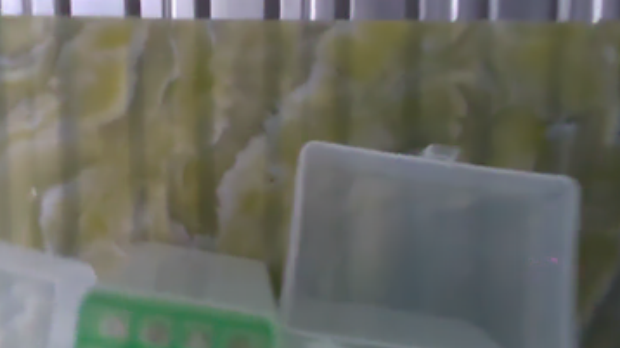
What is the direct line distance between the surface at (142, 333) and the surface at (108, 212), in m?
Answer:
0.144
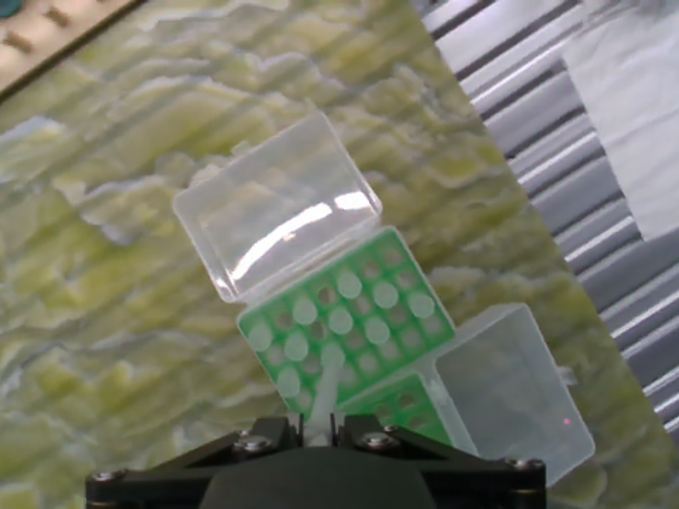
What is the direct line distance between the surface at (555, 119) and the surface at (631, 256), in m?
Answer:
0.137
